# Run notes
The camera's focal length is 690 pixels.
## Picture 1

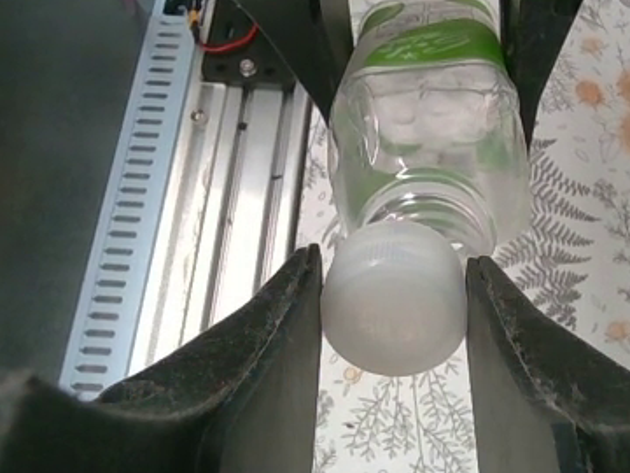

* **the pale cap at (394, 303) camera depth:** 14 cm.
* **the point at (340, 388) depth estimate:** 44 cm.
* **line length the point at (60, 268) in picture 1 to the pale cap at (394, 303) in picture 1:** 39 cm.
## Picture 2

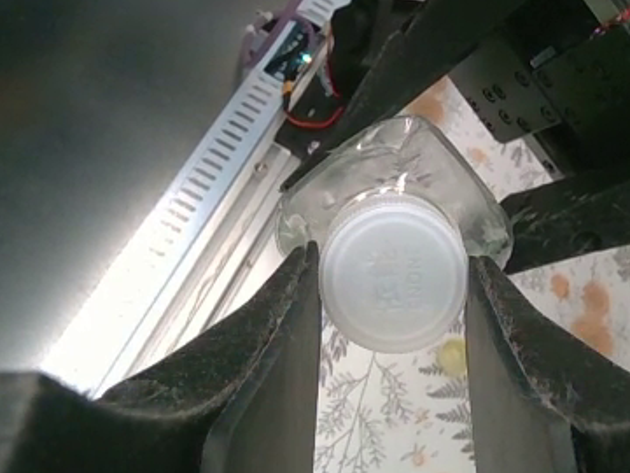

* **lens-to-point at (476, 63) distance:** 24 cm.
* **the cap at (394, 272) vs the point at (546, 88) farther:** The point at (546, 88).
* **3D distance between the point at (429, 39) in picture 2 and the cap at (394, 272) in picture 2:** 9 cm.
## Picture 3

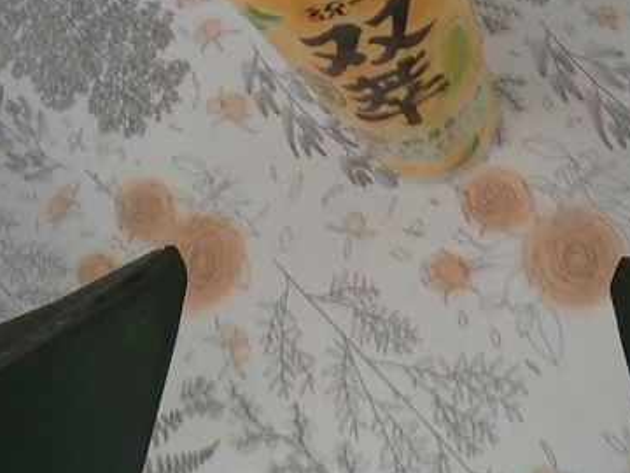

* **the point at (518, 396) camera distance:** 28 cm.
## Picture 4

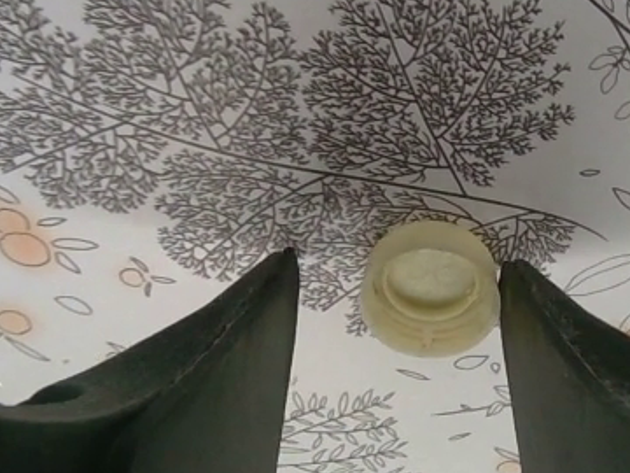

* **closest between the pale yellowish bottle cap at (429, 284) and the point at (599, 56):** The point at (599, 56).
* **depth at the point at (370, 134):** 14 cm.
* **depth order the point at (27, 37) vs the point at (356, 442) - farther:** The point at (356, 442).
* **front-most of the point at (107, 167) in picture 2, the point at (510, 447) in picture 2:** The point at (510, 447) in picture 2.
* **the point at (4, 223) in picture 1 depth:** 49 cm.
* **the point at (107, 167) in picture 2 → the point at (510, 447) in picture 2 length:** 52 cm.
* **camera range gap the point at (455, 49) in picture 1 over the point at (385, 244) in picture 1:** 5 cm.
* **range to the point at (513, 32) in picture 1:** 19 cm.
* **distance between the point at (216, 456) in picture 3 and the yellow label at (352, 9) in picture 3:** 22 cm.
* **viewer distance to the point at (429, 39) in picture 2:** 20 cm.
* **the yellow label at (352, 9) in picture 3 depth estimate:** 16 cm.
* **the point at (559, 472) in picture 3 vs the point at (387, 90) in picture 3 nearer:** The point at (387, 90) in picture 3.
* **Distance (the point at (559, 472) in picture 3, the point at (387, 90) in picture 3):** 17 cm.
